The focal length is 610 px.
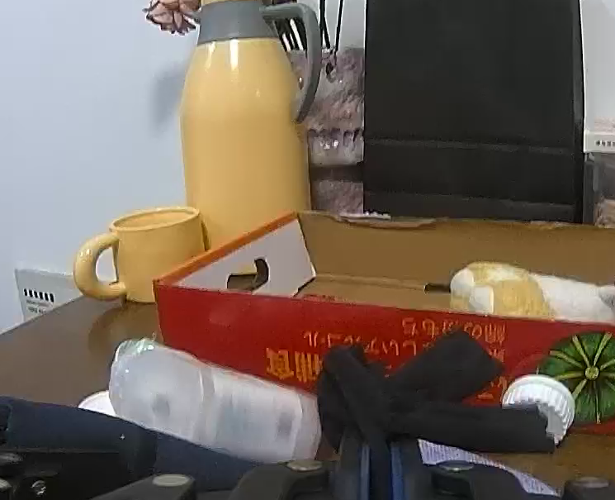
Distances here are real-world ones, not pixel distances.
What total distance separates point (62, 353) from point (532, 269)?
0.420 metres

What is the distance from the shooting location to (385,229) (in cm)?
57.8

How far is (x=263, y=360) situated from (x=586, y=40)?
56.2cm

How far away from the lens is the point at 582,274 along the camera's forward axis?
505mm

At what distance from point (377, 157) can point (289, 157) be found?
0.435 feet

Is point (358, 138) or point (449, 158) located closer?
point (449, 158)

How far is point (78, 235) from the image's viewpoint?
48.48 inches

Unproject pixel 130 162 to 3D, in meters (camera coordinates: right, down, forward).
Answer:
(-0.330, -0.163, 1.102)

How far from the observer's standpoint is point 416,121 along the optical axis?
2.298ft

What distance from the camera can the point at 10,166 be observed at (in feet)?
4.302

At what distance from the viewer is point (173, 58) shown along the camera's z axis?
99.3 cm

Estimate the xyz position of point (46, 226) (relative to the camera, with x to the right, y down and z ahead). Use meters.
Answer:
(-0.581, -0.058, 1.284)

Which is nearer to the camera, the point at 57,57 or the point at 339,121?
the point at 339,121

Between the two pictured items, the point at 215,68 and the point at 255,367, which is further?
the point at 215,68

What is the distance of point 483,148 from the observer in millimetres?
663

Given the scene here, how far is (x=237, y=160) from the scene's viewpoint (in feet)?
2.078

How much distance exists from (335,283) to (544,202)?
0.247 metres
